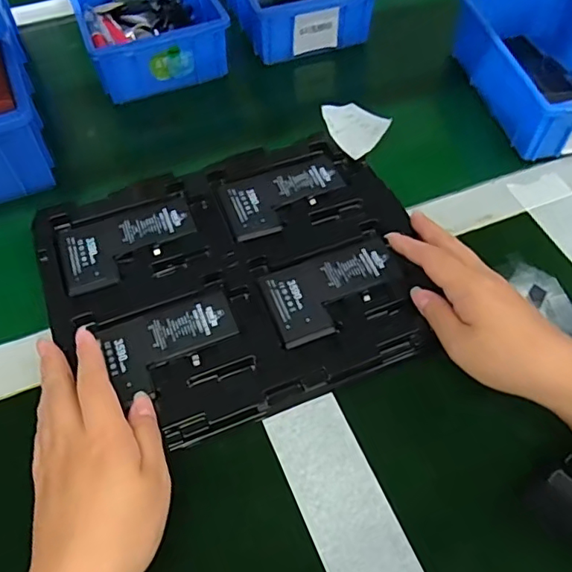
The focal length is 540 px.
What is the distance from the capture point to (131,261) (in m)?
0.405

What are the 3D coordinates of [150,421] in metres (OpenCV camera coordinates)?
(-0.081, 0.081, 0.323)

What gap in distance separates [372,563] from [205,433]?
0.401 feet

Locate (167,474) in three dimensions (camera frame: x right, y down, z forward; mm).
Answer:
(-66, 105, 302)

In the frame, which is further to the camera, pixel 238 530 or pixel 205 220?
pixel 205 220

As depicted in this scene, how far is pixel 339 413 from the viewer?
1.166ft

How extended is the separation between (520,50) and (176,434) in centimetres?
51.6

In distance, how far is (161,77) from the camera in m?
0.523

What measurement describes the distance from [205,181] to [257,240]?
0.076m

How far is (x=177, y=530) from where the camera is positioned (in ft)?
1.001

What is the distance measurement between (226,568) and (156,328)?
158 mm

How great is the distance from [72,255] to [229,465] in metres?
0.199

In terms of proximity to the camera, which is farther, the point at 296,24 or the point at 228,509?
the point at 296,24

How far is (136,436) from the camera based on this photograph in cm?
30.7

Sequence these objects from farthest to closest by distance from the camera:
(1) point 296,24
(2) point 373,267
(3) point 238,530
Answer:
(1) point 296,24 > (2) point 373,267 > (3) point 238,530

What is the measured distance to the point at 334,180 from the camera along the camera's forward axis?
0.450 meters

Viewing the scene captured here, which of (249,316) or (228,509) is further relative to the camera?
(249,316)

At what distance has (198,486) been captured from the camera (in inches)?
12.53

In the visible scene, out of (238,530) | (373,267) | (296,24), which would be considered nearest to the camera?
(238,530)

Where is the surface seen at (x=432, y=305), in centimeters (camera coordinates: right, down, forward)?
(9.7, 1.3, 35.8)

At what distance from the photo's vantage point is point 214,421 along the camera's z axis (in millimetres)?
334

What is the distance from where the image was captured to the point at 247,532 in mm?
314

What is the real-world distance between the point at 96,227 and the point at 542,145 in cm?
38.0
